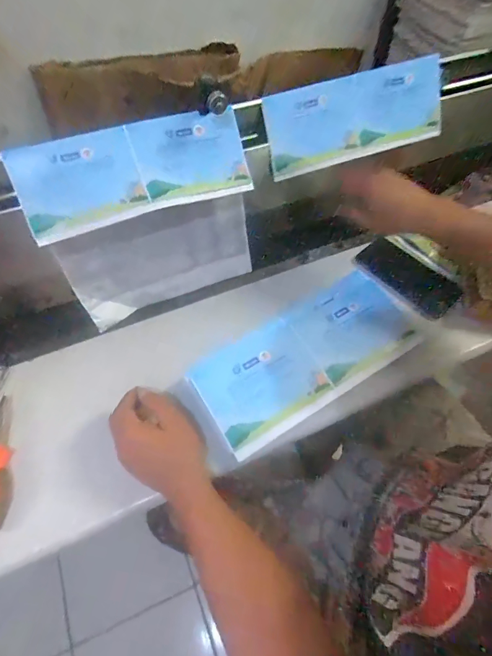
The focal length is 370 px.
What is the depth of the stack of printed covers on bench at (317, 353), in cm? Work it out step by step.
Edges: (212, 421), (398, 298)
True size across the line of sight ≈ 29.8 cm
Size in the image = √((398 − 212)² + (421 − 298)²) = 223 px
Distance from the camera = focal length × true size ÷ size in the image = 370 × 29.8 ÷ 223 = 49.4 cm
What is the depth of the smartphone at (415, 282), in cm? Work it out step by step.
Edges: (373, 240), (456, 304)
True size across the line of sight ≈ 16.4 cm
Size in the image = √((456 − 373)² + (304 − 240)²) = 105 px
Distance from the camera = focal length × true size ÷ size in the image = 370 × 16.4 ÷ 105 = 57.8 cm
